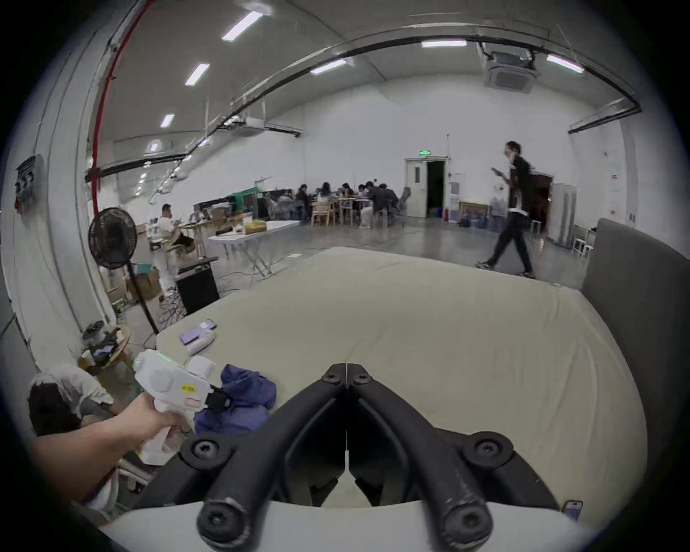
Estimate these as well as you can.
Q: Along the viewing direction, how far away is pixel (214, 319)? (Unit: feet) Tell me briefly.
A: The depth of pixel (214, 319) is 2.5 ft.
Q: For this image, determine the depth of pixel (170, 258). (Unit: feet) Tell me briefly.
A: Pixel (170, 258) appears at a camera distance of 10.5 ft.
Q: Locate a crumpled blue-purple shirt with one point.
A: (243, 399)
